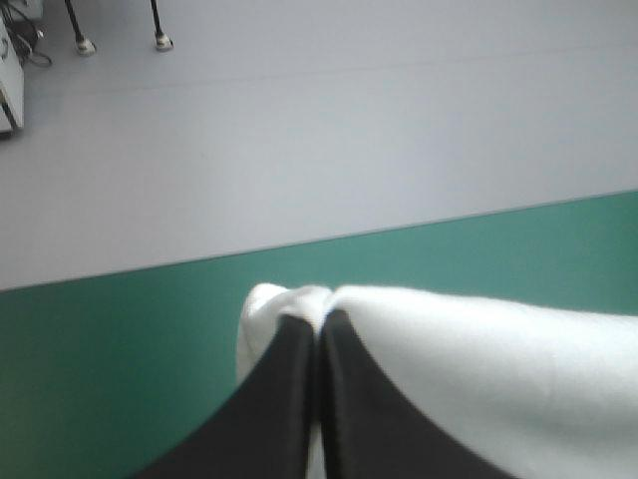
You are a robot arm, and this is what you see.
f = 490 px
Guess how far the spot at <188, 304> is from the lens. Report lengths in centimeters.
56.5 cm
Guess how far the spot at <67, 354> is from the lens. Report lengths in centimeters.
51.7 cm
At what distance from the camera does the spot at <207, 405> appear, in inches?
19.2 in
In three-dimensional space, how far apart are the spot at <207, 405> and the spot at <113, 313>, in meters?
0.156 m
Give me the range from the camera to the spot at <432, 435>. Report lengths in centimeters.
6.9 cm
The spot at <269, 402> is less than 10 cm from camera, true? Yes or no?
yes
